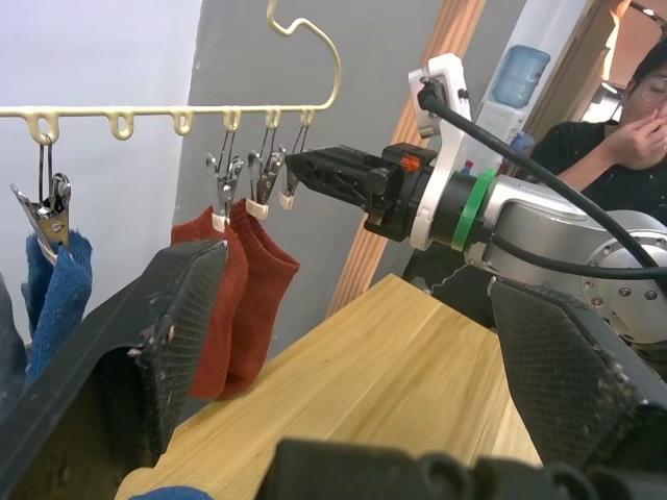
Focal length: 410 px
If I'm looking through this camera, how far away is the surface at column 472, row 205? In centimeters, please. 24.7 cm
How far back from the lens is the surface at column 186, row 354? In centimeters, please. 7.5 cm
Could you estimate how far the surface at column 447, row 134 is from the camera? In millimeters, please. 240 mm
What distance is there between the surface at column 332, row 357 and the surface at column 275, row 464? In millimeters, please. 507 mm
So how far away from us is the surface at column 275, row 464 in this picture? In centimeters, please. 4.6 cm
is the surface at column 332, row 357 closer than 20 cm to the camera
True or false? False
